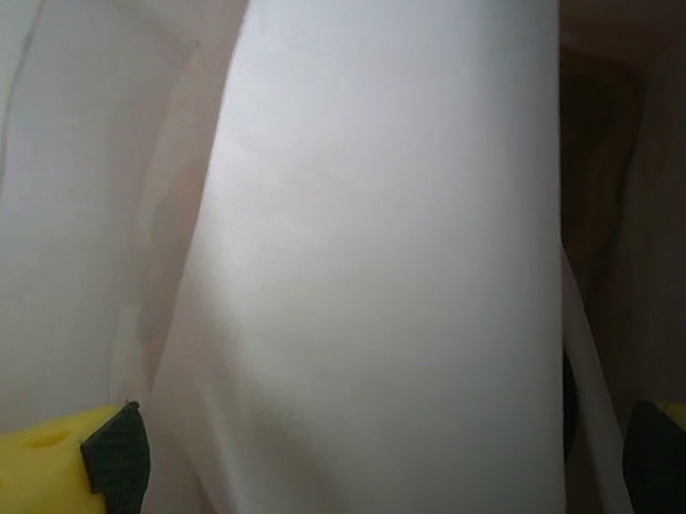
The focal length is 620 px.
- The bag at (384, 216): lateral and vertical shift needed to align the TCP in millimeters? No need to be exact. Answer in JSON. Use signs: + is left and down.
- {"left_mm": 0, "down_mm": -33}
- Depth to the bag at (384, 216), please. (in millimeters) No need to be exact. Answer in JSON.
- {"answer_mm": 86}
